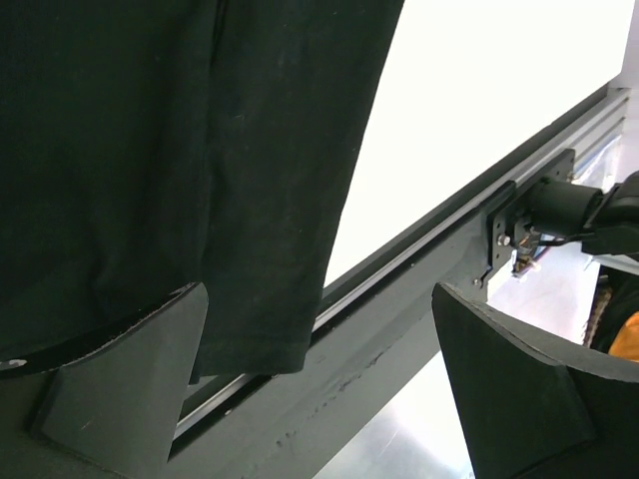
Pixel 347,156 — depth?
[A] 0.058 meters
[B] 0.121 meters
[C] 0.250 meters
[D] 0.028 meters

[C]

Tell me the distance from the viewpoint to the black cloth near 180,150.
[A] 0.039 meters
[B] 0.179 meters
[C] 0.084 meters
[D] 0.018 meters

[B]

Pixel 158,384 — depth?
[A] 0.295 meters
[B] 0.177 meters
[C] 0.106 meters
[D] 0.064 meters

[C]

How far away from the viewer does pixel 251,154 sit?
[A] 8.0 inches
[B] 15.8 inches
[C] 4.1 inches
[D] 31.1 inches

[A]

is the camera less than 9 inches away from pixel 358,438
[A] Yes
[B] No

[B]

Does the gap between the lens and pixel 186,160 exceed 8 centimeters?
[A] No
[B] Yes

[B]

